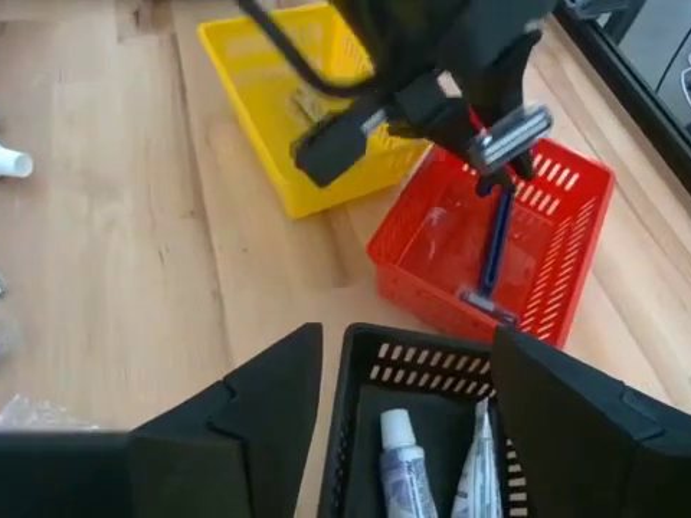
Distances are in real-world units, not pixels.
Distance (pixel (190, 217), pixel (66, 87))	15.4 cm.
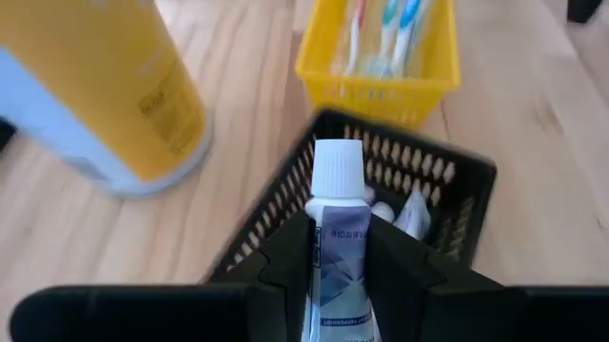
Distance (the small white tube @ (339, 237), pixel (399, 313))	2.5 cm.
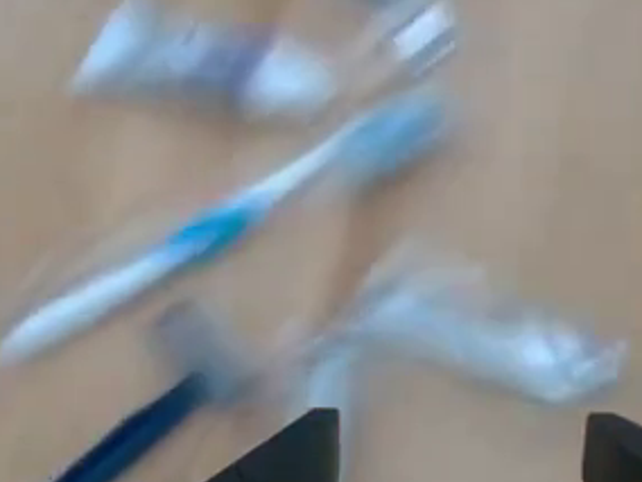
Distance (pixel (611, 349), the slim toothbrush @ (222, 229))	13.0 cm.
